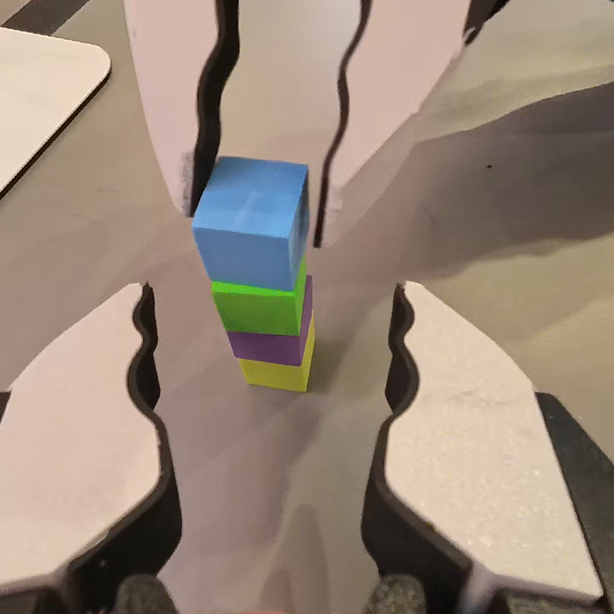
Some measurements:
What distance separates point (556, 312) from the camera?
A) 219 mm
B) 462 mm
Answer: A
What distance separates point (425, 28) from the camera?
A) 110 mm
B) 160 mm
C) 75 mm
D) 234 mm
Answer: A
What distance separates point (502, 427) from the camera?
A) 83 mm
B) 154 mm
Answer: A
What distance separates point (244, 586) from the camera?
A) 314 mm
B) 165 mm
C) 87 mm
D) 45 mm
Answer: B
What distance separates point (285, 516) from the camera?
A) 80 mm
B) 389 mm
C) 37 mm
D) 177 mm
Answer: D
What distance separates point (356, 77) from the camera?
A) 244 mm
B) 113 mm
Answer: B
